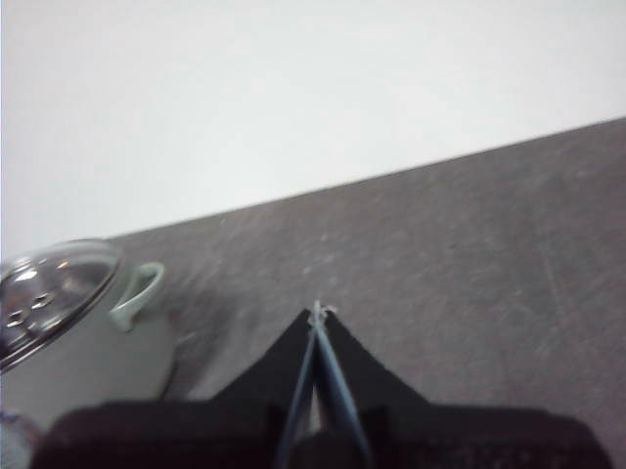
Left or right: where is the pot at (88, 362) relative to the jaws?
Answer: Left, that's it.
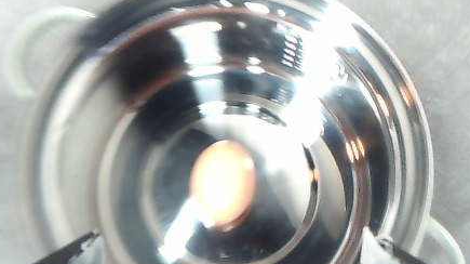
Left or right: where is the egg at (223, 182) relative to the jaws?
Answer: Left, that's it.
